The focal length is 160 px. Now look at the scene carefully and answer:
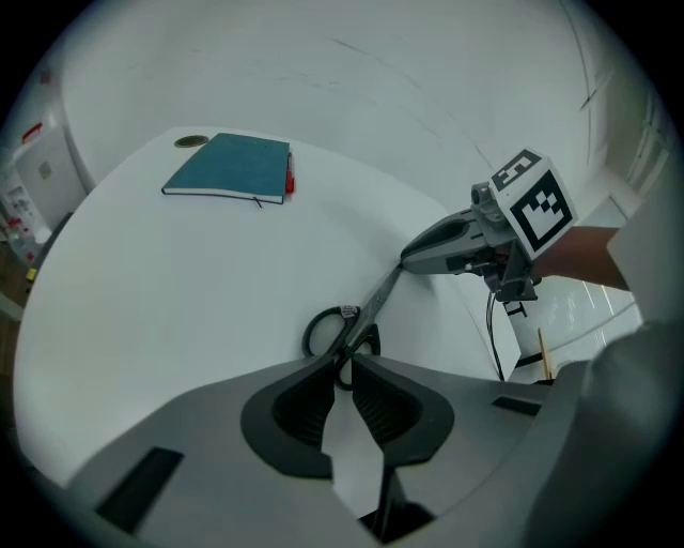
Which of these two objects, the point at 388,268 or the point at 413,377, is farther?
the point at 388,268

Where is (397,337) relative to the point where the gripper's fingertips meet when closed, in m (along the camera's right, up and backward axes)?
(0.049, -0.011, -0.042)

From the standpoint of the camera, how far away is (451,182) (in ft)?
2.263

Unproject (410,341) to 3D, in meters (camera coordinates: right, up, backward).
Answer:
(0.074, -0.072, -0.156)

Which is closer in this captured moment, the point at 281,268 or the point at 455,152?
the point at 281,268

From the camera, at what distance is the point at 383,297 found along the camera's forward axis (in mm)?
167

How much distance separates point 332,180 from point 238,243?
215 mm

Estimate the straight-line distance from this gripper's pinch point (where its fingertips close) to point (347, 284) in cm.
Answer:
6.7

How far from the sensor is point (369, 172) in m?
0.385

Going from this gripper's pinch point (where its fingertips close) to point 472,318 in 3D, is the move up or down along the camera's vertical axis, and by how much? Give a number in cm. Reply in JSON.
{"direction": "down", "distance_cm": 2.6}

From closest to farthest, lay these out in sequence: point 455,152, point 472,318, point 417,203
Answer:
point 472,318, point 417,203, point 455,152

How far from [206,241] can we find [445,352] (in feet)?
0.935

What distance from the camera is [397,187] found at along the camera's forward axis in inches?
16.34

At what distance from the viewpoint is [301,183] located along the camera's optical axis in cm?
22.6

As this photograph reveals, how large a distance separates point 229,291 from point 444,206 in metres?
1.083

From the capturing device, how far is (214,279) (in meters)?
0.109

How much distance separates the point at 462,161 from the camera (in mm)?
586

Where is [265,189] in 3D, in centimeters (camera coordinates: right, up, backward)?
(-9.0, 10.1, -17.0)

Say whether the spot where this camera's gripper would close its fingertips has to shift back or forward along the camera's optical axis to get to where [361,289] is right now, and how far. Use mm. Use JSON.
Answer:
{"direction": "forward", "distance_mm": 55}

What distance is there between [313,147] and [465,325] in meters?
0.500

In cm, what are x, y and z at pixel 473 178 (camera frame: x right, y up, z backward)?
(73.8, 53.3, -66.8)

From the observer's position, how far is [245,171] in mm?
175

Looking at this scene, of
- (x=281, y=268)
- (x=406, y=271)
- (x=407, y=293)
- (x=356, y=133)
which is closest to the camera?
(x=281, y=268)

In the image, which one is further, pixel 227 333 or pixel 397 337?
pixel 397 337

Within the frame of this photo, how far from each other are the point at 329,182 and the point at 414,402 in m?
0.304

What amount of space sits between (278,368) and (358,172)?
41.0 cm

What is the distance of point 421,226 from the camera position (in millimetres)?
332
